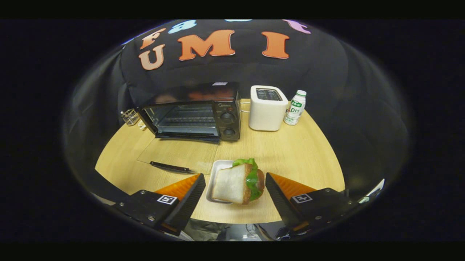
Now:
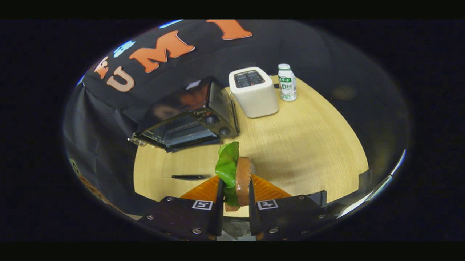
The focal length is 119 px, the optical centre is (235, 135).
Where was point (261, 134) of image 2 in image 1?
[259, 145]
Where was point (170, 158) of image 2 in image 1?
[155, 145]
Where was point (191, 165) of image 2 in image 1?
[178, 156]
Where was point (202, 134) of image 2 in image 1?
[202, 130]
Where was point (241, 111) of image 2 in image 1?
[245, 121]
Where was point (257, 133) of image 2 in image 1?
[255, 143]
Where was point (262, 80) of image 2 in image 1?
[279, 99]
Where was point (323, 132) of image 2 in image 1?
[312, 156]
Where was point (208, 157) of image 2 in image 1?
[199, 153]
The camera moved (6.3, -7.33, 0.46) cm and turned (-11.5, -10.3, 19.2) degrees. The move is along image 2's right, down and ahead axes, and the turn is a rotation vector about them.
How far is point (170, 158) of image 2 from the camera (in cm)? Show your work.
In image 1: (155, 145)
Lens distortion: too large to triangulate
Depth ≈ 47.2 cm
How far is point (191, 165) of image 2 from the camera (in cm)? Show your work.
In image 1: (178, 156)
Lens distortion: too large to triangulate
Depth ≈ 40.6 cm
